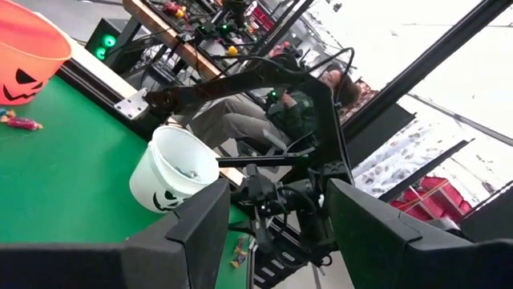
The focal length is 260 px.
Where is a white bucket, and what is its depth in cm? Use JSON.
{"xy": [163, 188], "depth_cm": 44.6}
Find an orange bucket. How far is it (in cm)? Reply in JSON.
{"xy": [34, 45], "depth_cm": 47.1}
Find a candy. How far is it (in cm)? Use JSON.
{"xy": [20, 123], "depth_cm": 41.0}
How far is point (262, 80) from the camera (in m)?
0.53
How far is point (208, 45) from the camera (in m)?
1.85
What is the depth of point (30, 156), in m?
0.39
